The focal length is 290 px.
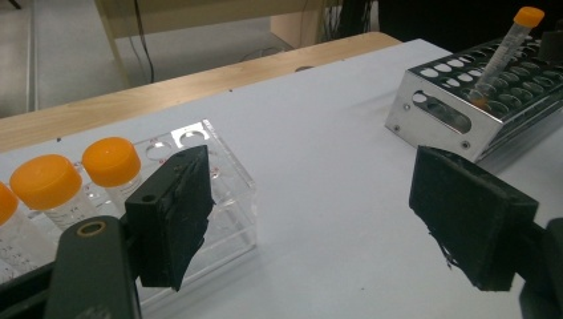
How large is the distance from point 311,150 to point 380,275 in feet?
0.46

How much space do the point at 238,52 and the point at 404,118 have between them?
6.157 feet

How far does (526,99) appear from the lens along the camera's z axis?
26.8cm

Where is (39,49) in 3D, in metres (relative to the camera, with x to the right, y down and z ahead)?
(-1.586, -0.720, 1.876)

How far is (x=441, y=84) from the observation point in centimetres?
27.5

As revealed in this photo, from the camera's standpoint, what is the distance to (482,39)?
3.242ft

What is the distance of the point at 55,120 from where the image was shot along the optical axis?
35.3 centimetres

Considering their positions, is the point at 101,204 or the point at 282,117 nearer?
the point at 101,204

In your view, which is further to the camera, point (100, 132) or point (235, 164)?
point (100, 132)

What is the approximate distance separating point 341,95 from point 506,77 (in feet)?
0.58

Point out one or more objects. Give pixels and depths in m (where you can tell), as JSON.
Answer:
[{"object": "clear rack", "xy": [226, 193]}, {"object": "metal rack", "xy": [458, 120], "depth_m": 0.281}]

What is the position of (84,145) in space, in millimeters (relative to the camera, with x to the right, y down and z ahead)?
(-203, -15, 296)

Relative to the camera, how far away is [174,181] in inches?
2.98

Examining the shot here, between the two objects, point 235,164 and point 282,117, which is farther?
point 282,117

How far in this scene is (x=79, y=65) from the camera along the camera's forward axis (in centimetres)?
175.5

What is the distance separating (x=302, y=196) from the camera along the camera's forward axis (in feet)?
0.87

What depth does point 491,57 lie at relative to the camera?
0.32m

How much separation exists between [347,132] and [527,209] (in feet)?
0.91
